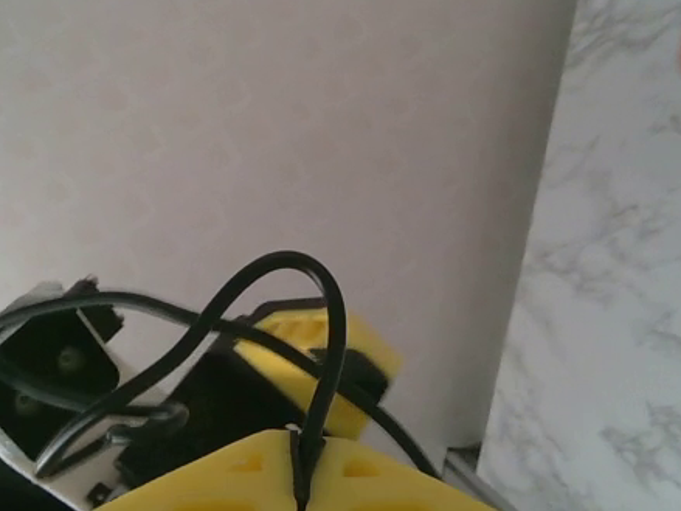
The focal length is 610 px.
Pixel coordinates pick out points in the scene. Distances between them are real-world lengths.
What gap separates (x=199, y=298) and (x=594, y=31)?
48.7cm

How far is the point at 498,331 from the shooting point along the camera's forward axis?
2.465ft

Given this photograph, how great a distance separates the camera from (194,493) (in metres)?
0.073

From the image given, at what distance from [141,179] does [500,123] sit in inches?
16.18

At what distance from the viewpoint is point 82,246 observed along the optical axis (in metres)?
0.589

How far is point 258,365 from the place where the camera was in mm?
218

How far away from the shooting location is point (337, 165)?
0.667 metres

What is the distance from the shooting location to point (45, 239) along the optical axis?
1.892ft

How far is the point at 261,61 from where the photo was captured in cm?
62.9

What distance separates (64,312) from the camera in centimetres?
19.6

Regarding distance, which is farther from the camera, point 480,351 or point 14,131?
point 480,351

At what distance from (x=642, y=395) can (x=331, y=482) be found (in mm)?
492

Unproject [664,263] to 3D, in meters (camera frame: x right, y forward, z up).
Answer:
(0.255, 0.501, -0.006)

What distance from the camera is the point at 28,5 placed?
551 mm

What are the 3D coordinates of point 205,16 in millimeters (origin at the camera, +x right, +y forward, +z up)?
(-138, 606, 244)

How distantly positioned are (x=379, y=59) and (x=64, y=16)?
0.327 m

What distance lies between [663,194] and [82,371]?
1.562 ft

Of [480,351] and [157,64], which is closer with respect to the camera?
[157,64]

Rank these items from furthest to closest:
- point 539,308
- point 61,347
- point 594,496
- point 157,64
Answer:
point 539,308 > point 157,64 > point 594,496 > point 61,347

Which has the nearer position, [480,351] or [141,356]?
[141,356]

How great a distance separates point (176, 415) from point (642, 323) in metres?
0.429

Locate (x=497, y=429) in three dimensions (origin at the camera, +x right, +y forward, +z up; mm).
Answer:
(166, 671, -185)

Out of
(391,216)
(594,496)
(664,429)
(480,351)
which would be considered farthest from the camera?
(480,351)
